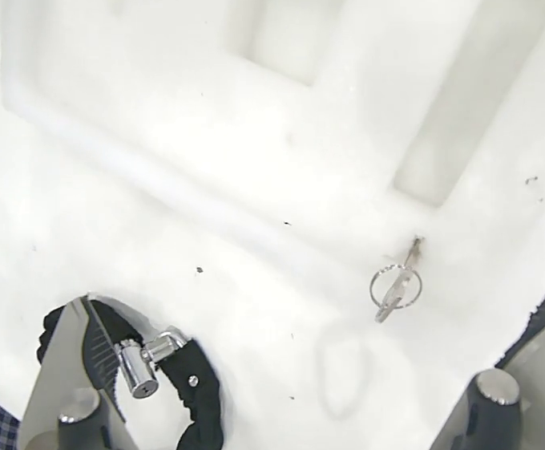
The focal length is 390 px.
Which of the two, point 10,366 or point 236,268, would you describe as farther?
point 10,366

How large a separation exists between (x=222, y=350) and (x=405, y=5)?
0.738ft

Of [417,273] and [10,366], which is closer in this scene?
[417,273]

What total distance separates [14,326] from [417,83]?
0.418 m

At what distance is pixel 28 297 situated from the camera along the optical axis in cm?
35.6

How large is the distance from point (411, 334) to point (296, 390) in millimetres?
90

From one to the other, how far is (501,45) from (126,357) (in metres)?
0.276

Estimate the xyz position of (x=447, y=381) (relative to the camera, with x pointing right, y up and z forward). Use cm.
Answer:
(9.7, -8.7, 19.7)

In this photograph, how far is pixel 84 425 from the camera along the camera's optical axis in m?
0.073

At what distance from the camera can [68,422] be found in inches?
2.93

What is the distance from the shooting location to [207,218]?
8.23 inches

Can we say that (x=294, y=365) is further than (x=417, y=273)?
Yes

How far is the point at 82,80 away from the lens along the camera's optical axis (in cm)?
21.6

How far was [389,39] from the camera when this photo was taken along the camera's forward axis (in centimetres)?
15.2

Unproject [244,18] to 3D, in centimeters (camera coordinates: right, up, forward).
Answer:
(-1.3, 9.0, 17.6)

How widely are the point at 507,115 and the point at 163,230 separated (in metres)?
0.210

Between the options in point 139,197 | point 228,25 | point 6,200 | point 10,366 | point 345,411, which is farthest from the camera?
point 10,366

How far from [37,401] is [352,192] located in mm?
132

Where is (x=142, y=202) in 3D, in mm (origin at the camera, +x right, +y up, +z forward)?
(-89, 15, 266)

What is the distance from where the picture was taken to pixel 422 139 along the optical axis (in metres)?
0.153

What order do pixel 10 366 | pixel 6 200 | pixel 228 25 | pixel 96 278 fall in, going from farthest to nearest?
pixel 10 366 > pixel 6 200 > pixel 96 278 > pixel 228 25

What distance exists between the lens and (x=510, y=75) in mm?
136

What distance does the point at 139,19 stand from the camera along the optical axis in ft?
0.648
